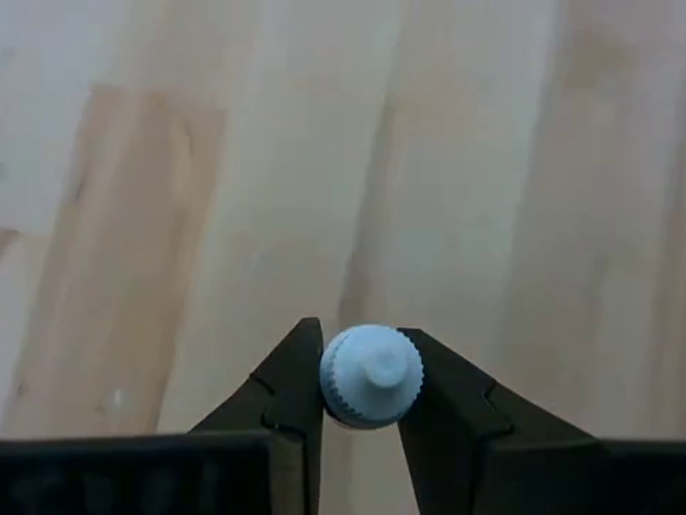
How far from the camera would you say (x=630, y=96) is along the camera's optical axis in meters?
0.14

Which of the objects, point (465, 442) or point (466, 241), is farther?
point (466, 241)

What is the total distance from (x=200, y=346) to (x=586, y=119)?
13.4 cm

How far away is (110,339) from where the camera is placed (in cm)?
12.9

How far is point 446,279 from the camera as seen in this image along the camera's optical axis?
0.14 meters

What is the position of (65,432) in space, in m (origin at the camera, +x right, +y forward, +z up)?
(-0.079, 0.127, -0.050)

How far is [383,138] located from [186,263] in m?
0.07

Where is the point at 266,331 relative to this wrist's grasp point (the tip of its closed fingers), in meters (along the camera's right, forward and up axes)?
(-0.027, 0.023, -0.001)

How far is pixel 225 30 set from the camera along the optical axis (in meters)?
0.14

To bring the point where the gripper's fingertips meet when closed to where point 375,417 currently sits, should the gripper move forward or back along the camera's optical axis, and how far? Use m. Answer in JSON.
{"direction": "back", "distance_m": 0.032}

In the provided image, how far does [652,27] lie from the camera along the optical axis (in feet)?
0.48

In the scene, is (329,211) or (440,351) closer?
(440,351)

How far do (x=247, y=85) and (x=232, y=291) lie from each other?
0.202 feet

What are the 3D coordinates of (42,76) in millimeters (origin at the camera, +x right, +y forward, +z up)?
(-90, 134, 54)

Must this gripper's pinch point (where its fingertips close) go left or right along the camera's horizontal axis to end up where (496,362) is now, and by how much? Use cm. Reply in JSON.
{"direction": "right", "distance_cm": 4.0}

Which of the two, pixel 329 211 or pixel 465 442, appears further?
pixel 329 211

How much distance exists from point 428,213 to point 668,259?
0.07m

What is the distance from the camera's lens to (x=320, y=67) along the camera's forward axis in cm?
13.9

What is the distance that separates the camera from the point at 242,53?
13.8 cm

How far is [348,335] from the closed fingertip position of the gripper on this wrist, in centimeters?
2.8

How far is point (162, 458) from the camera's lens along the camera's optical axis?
1.34 inches

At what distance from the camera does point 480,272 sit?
13.8 cm

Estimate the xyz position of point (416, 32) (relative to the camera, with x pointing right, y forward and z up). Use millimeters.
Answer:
(22, 142, 69)

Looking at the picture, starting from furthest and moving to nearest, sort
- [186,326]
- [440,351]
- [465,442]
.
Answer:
[186,326]
[440,351]
[465,442]

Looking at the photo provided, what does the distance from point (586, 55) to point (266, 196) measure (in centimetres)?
10.7

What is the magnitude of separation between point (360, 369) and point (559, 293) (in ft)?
0.29

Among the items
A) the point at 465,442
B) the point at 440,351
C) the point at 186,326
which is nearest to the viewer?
the point at 465,442
